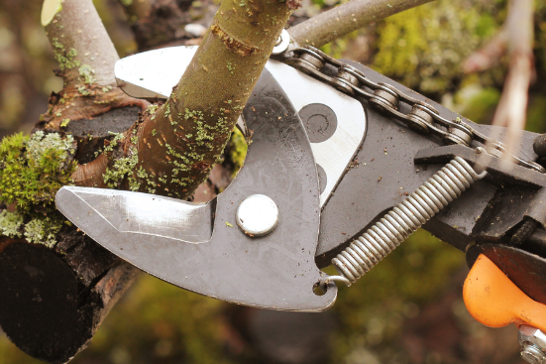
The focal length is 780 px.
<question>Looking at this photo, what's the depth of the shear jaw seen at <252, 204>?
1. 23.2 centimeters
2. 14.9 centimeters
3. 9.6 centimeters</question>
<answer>1.</answer>
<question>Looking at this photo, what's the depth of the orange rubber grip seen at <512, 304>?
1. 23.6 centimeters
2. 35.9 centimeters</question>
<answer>1.</answer>
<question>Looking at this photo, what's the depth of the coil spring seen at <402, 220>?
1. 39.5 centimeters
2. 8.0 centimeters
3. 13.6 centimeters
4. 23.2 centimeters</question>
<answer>4.</answer>
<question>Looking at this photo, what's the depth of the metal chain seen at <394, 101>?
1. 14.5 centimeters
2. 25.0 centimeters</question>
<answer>2.</answer>
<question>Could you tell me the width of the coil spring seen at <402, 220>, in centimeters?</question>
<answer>0.9 centimeters</answer>
